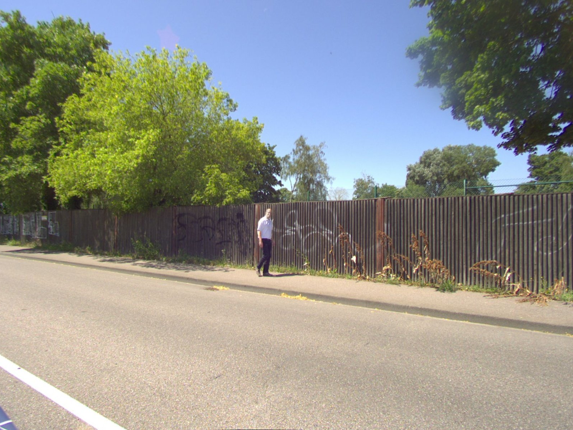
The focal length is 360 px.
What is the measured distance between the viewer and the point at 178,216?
1345 centimetres

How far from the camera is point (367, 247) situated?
9.57 m

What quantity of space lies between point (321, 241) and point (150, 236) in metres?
7.71

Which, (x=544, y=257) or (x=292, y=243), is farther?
(x=292, y=243)

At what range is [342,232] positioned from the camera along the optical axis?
9971 mm

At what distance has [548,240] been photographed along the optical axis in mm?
7691

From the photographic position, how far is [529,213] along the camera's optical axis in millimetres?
7905

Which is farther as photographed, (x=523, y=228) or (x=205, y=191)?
(x=205, y=191)

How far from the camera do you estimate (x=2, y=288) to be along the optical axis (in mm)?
8027

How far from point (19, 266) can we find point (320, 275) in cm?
1144

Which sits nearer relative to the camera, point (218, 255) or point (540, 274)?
point (540, 274)

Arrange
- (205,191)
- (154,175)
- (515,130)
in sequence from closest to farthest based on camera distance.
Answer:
(205,191) < (154,175) < (515,130)

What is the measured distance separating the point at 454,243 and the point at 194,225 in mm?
8507

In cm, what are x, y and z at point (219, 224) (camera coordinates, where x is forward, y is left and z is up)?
(1241, 236, -32)

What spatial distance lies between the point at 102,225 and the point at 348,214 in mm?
12174

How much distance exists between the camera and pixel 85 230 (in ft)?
55.9

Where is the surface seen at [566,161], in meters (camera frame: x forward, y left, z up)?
(84.03, -61.53, 11.56)

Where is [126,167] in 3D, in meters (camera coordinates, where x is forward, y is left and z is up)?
(10.58, 4.90, 1.40)

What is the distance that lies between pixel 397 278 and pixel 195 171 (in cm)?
979

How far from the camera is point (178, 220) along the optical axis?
13432 millimetres

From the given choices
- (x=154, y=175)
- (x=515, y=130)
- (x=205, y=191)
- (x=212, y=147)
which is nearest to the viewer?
(x=205, y=191)

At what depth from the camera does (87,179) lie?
1294 centimetres

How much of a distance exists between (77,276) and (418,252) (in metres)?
9.75
